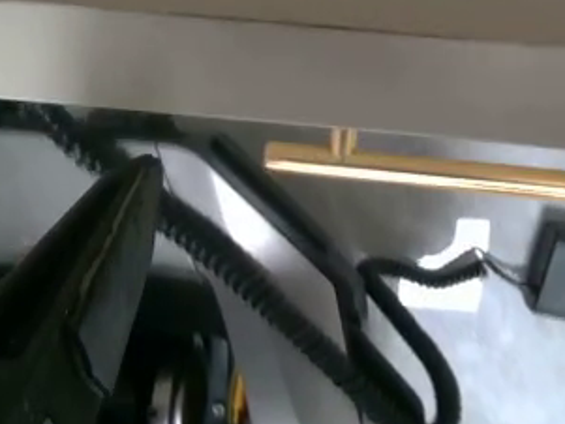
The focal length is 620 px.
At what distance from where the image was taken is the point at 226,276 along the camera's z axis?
0.434 m

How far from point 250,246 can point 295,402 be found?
0.430ft

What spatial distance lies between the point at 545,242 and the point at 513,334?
4.90 inches

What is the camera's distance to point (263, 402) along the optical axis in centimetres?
48.0

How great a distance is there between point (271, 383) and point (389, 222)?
0.292 metres

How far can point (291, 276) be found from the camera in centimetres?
45.0

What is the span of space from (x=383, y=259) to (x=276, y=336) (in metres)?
0.288

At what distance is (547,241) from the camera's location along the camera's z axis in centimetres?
66.4

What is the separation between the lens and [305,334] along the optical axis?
44.5cm

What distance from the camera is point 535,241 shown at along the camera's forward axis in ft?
2.245

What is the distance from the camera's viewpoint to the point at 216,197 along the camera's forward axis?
44.2 centimetres

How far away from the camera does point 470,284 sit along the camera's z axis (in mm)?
704

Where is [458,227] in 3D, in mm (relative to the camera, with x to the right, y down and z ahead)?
(206, 19, 696)

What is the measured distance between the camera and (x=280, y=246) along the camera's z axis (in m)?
0.447

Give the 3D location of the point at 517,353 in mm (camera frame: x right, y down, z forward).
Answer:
(286, 173, 722)

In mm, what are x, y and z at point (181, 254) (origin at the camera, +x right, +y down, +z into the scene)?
(-72, 30, 458)

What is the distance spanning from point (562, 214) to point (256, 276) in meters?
0.414
